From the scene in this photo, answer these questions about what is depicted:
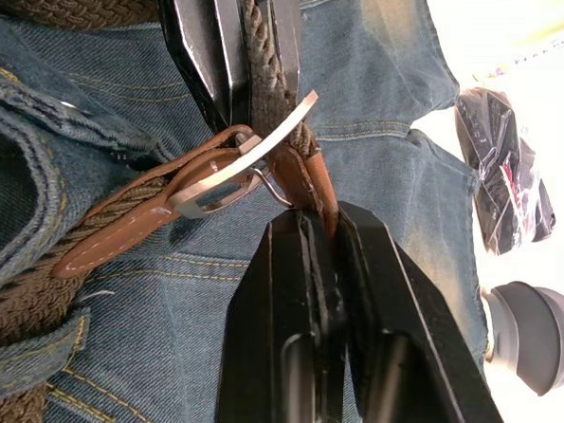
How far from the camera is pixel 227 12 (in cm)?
9.0

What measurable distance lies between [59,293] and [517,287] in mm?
421

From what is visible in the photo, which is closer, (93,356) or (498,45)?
(93,356)

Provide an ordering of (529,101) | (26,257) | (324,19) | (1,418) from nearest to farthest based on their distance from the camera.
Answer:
(26,257), (1,418), (324,19), (529,101)

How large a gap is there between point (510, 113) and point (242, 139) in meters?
0.457

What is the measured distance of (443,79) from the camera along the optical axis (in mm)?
382

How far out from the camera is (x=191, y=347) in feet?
0.477

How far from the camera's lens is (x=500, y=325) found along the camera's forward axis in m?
0.377

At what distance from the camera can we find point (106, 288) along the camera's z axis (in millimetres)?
127

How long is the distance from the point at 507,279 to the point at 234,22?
19.52 inches

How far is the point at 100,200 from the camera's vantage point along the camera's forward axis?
0.081m

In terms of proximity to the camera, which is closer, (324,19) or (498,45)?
(324,19)

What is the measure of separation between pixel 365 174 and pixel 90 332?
0.189m

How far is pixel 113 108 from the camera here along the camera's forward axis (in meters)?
0.138

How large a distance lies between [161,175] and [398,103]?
25.2 cm

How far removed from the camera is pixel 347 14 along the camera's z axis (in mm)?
266

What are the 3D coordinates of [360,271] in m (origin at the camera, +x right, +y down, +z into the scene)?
(0.014, 0.011, 0.066)

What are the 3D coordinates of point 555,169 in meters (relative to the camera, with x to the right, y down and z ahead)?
(0.347, -0.053, 0.461)

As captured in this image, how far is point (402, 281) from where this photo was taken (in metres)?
0.065

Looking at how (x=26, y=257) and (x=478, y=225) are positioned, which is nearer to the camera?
(x=26, y=257)

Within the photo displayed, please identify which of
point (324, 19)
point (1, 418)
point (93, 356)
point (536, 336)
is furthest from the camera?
point (536, 336)

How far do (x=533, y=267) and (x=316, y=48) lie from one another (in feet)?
1.385

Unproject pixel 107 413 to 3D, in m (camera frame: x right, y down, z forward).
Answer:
(-0.057, 0.065, 0.120)
